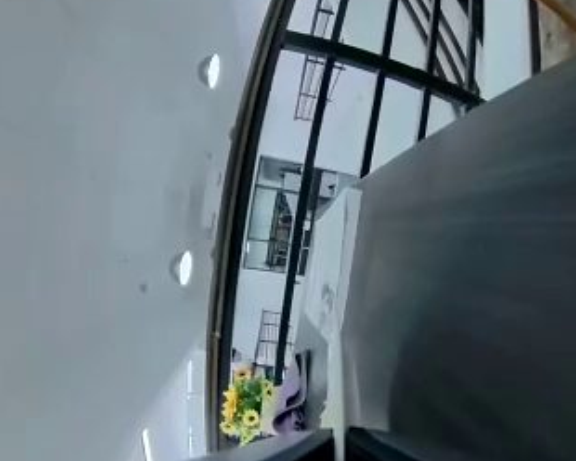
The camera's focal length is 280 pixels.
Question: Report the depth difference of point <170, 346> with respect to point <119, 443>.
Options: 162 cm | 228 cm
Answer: 228 cm

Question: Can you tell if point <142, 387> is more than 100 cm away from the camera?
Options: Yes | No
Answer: Yes

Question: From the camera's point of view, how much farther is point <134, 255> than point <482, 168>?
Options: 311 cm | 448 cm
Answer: 448 cm

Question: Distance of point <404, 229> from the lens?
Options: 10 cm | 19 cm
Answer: 19 cm

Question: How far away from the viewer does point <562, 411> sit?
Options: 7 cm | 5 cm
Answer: 5 cm

